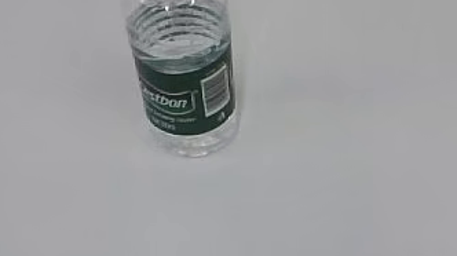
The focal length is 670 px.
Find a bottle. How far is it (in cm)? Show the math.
Location: (181, 25)
Opposite edges: (125, 26), (228, 16)
Apparent size = √((228 − 125)² + (26 − 16)²) = 103 px
Actual size ≈ 5.7 cm
Distance from the camera = focal length × actual size ÷ apparent size = 670 × 5.7 ÷ 103 = 37.1 cm
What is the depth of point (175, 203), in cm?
42.1
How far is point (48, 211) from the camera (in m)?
0.416
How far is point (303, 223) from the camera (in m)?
0.411
